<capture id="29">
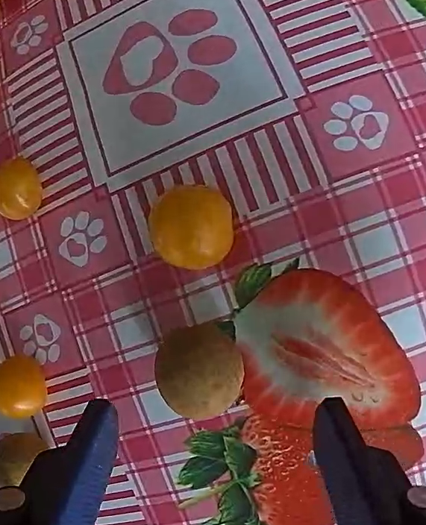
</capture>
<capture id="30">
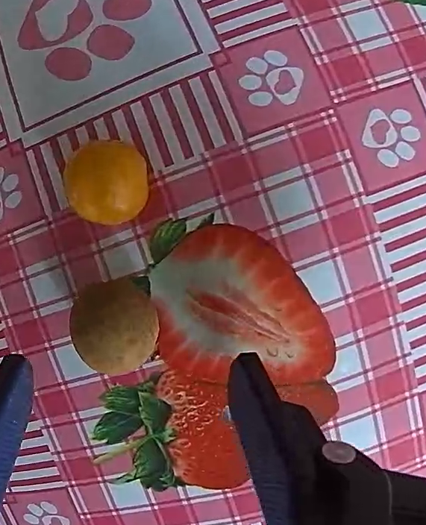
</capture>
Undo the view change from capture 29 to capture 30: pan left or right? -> left
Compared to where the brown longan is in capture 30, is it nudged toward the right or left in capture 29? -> right
